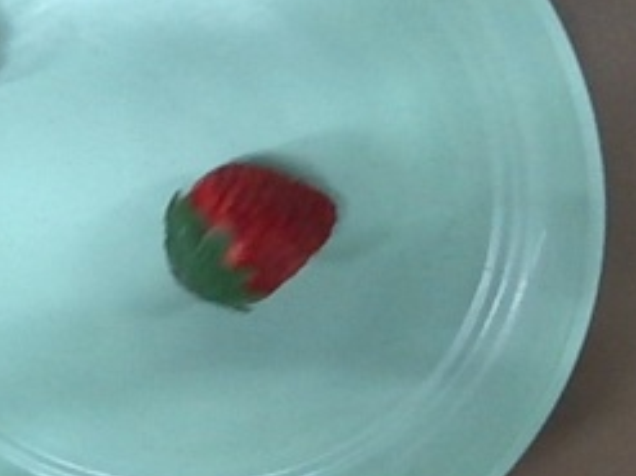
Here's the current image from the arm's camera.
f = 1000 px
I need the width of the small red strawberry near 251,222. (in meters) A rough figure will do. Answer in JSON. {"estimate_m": 0.03}
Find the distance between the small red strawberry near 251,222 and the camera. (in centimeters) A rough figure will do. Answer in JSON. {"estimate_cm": 22}
